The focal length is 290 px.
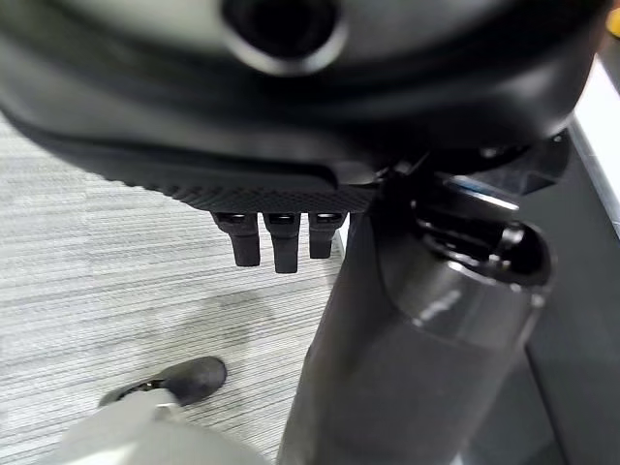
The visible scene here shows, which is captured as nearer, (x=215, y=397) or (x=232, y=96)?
(x=232, y=96)

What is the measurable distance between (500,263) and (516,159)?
0.024 m

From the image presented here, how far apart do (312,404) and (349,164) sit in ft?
0.260

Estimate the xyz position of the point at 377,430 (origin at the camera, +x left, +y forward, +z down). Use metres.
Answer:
(-0.015, 0.082, 0.052)

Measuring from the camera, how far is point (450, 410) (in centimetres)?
7.2

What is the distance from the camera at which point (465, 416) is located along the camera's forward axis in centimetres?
7.4

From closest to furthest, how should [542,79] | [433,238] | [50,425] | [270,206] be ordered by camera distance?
[542,79], [433,238], [270,206], [50,425]

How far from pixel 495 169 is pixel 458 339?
0.129ft

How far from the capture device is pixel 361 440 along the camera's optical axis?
8.6cm

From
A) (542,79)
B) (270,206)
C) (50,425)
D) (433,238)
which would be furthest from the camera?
(50,425)

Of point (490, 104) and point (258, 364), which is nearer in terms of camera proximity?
point (490, 104)

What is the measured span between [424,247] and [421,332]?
0.019 metres

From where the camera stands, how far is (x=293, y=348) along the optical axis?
54.6 centimetres

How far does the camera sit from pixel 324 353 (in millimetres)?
92

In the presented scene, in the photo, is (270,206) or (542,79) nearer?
(542,79)

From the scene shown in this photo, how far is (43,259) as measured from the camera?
45.7cm

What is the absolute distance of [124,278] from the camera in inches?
19.05

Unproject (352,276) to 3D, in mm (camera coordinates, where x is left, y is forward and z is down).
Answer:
(-8, 81, 9)

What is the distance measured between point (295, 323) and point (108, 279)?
1.053 feet

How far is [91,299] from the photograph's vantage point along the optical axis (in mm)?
465

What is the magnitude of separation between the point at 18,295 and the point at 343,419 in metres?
0.583

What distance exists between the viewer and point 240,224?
12.6cm

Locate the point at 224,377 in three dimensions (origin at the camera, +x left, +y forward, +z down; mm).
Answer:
(160, 470, 214)
